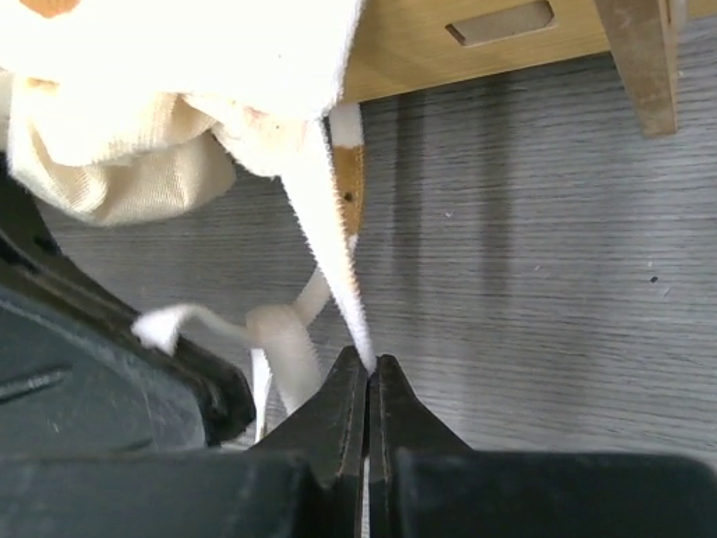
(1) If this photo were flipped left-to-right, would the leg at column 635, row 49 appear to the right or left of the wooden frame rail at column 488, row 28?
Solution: Left
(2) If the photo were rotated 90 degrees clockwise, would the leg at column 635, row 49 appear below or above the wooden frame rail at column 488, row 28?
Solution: Below
